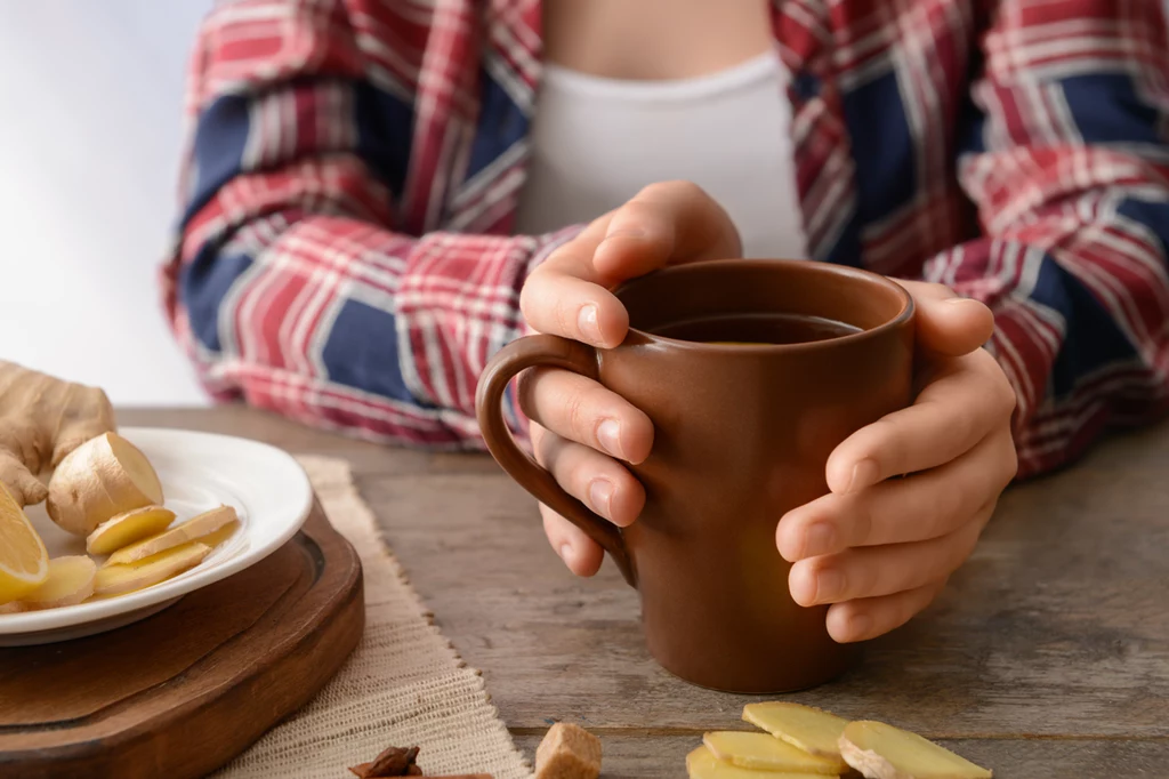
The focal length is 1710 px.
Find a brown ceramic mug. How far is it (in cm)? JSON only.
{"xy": [730, 449], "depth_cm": 43.3}
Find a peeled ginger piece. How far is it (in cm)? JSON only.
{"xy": [768, 753], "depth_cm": 42.6}
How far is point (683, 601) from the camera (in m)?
0.46
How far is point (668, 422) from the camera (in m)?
0.44
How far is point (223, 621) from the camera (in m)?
0.47
